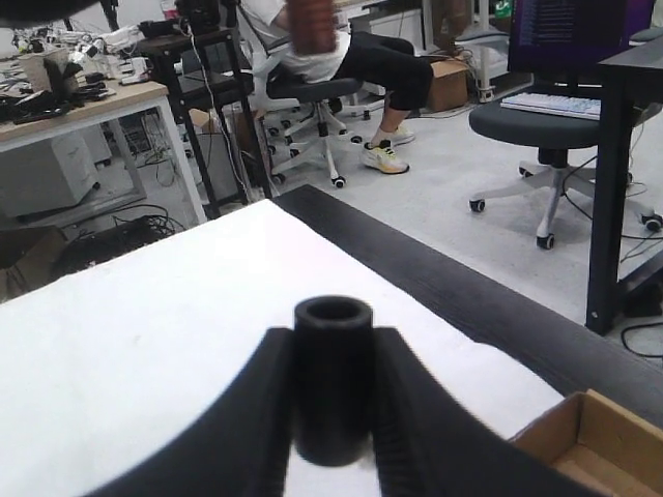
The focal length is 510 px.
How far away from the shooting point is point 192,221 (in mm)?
2466

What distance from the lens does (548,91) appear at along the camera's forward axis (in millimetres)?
1851

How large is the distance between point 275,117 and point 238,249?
284.4cm

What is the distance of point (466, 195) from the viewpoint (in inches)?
87.75

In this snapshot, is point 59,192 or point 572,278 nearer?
point 572,278

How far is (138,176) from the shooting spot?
9.492ft

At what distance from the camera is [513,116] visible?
5.689 ft

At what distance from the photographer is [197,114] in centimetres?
236.9

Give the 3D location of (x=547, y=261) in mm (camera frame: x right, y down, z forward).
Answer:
(736, 124, 1752)

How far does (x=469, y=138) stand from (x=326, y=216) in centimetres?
229.3

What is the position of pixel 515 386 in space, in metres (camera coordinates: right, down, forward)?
(0.134, 0.118, 0.374)

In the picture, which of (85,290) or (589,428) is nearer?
(589,428)

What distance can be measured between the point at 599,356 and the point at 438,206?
181.7 centimetres

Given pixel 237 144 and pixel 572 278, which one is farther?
pixel 237 144

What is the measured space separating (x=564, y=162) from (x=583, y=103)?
23.4cm

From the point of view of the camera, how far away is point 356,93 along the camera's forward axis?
363.0cm

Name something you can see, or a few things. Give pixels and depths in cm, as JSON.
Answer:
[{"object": "sleeve", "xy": [332, 399], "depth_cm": 10.8}]

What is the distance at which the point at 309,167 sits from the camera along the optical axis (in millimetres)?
2805
